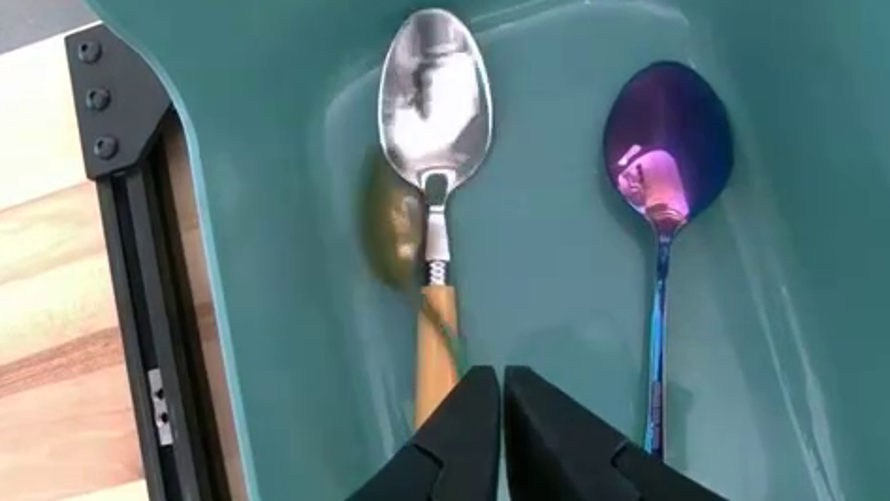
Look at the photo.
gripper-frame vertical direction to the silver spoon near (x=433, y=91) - Up.
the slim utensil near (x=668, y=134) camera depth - 20 cm.
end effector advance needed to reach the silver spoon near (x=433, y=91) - 14 cm.
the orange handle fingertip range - 10 cm.
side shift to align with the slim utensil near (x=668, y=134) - 6 cm right.
